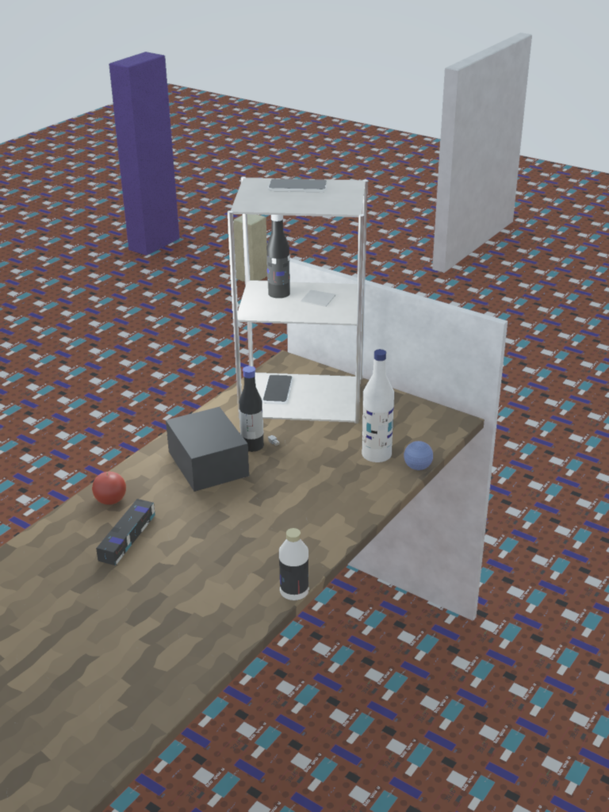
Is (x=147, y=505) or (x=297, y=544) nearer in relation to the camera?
(x=297, y=544)

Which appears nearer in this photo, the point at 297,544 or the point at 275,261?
the point at 297,544

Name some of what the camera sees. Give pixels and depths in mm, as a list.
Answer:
- ball (418, 455): 2617 mm
- bottle (251, 411): 2671 mm

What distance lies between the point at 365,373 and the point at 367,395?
49.2 cm

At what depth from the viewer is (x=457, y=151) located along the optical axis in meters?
5.09

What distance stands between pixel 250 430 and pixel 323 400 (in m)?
0.31

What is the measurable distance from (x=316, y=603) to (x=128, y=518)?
109.1 cm

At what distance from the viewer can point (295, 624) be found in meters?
3.29

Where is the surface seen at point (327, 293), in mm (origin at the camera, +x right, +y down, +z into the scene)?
(63, -302, 2829)

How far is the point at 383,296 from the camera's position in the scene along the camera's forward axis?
9.593ft

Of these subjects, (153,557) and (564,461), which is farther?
(564,461)

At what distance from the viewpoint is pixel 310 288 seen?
2.86 metres

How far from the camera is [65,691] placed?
2061mm

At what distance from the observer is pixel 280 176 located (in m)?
6.59

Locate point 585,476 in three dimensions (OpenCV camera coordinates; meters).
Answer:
(1.043, 0.263, 3.924)

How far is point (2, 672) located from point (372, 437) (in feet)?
3.45

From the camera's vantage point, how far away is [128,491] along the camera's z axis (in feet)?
8.53

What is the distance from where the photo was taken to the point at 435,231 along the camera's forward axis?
5314mm
